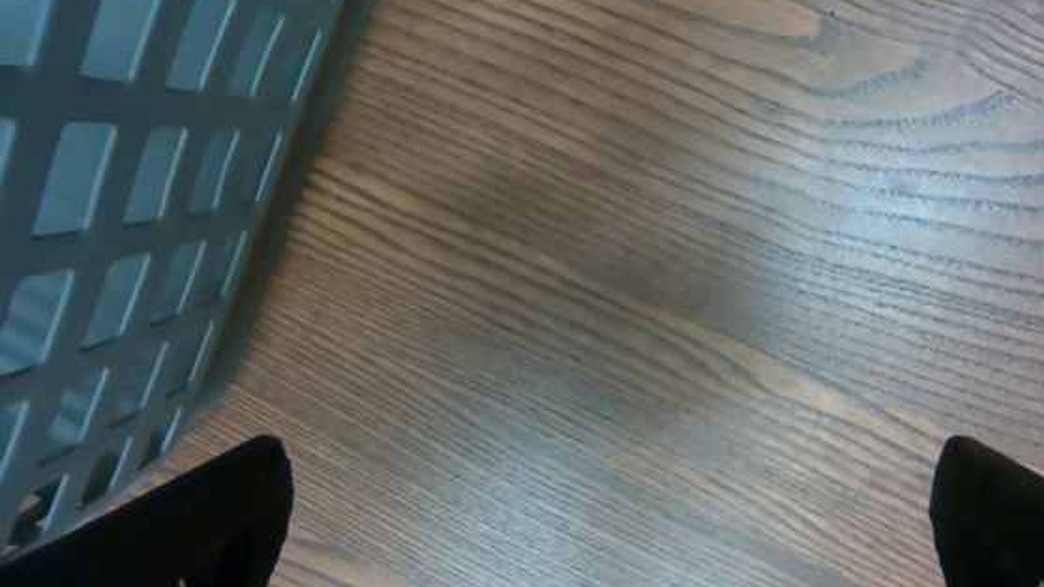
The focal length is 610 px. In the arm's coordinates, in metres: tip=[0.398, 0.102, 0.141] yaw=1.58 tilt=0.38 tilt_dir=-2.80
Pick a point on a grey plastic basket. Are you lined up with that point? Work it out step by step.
Grey plastic basket: pixel (184, 17)
Spot straight below the gripper: (648, 304)
Offset right in the image ≈ -0.106 m
Offset up in the image ≈ 0.084 m
Image right, in the arm's axes = (cos(yaw), sin(yaw)) = (cos(1.58), sin(1.58)) = (-0.009, 1.000)
Image up, in the arm's axes = (-sin(yaw), cos(yaw)) = (-1.000, -0.009)
Move = offset right × image right + offset up × image up = -0.106 × (-0.009, 1.000) + 0.084 × (-1.000, -0.009) = (-0.083, -0.107) m
New position = tip + move = (0.398, 0.102) + (-0.083, -0.107) = (0.315, -0.005) m
Length of the move = √((-0.083)² + (-0.107)²) = 0.135 m
Lined up (within 0.02 m)? 0.135 ≥ 0.02, so no
